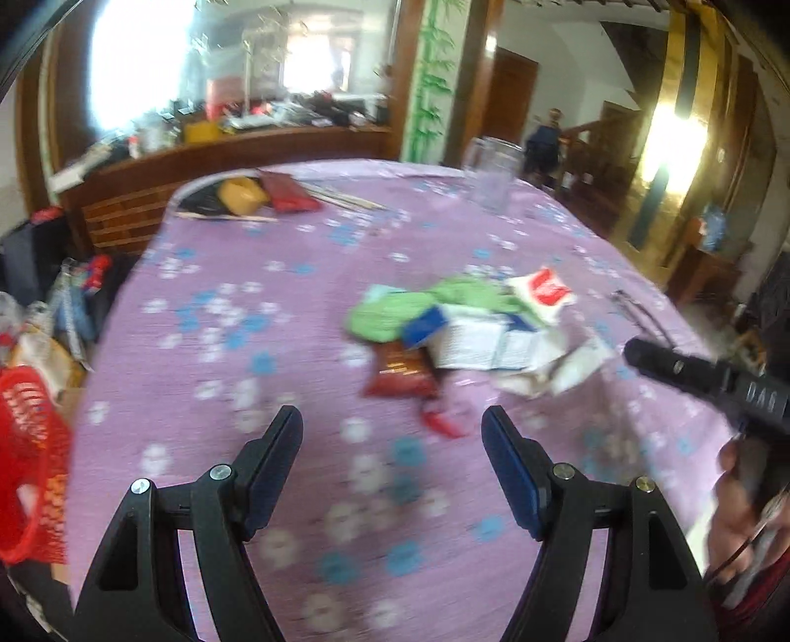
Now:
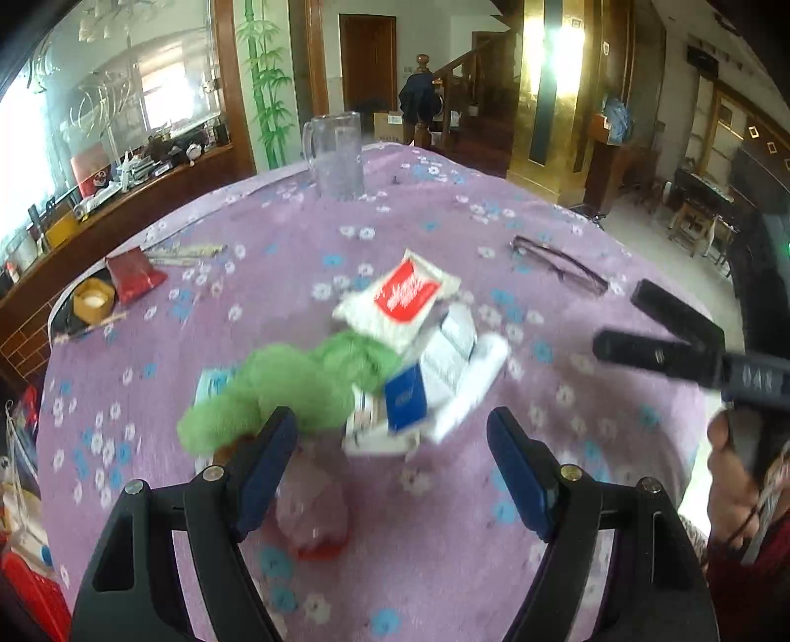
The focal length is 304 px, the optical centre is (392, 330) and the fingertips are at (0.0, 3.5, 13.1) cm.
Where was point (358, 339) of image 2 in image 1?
[520, 303]
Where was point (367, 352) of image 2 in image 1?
[521, 315]
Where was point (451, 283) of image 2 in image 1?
[572, 300]
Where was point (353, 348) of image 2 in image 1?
[514, 308]
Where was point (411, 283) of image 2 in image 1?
[550, 283]
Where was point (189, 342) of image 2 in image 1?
[352, 262]
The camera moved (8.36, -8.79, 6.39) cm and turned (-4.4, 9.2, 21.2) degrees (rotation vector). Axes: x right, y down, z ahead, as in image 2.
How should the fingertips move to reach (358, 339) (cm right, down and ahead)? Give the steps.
Match in image 1: (520, 303)
Lens distortion: small
Corrected for the turn = (520, 303) rotated by (4.4, -9.2, -21.2) degrees = (447, 247)
Disparity in y = 247 - 339 = -92 px
Pixels from centre = 247 - 330 = -83 px
Depth = (focal length × move down - pixels from centre × move ahead) / disparity = (304 × (-8.79) - (-83) × 6.39) / (-92) = (-2672.16 - (-530.37)) / (-92) = -2141.79 / (-92) = 23.3 cm
Right of the camera = (x - centre x) × depth / focal length = (358 - 392) × 23.3 / 304 = -2.6 cm
Down from the camera = (y - centre y) × depth / focal length = (339 - 330) × 23.3 / 304 = 0.7 cm
From the fingertips = (right, down, depth) - fingertips = (-2.6, 0.7, 23.3) - (0.0, 3.5, 13.1) = (-2.6, -2.8, 10.2) cm
Between the fingers? no
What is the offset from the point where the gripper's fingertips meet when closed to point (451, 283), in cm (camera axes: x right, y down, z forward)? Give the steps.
Match in image 1: (572, 300)
Lens distortion: too large to triangulate
Depth by eye ≈ 30.1 cm
Right of the camera ≈ 5.9 cm
Down from the camera ≈ -4.8 cm
From the fingertips = (right, down, depth) - fingertips = (5.9, -4.8, 30.1) - (0.0, 3.5, 13.1) = (5.9, -8.3, 17.0) cm
Between the fingers? no
